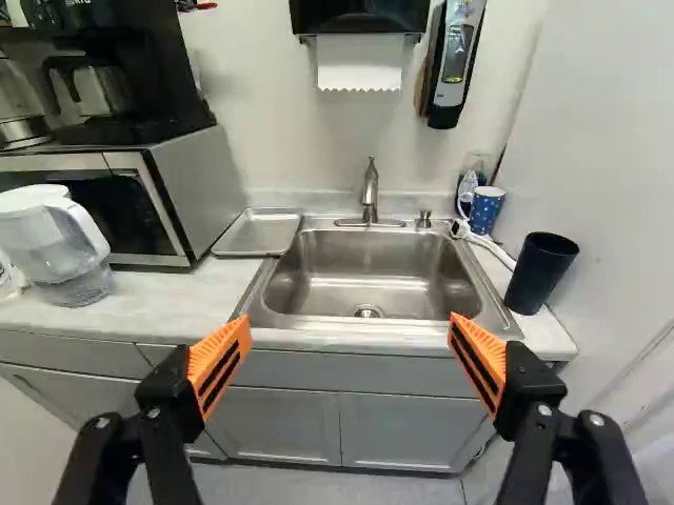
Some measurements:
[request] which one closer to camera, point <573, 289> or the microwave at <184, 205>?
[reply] point <573, 289>
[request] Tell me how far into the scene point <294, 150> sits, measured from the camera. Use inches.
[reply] 35
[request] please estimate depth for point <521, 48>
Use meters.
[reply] 0.68
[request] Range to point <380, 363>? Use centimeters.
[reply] 55
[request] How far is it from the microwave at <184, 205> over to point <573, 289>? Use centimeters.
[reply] 91
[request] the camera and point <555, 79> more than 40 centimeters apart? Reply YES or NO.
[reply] YES
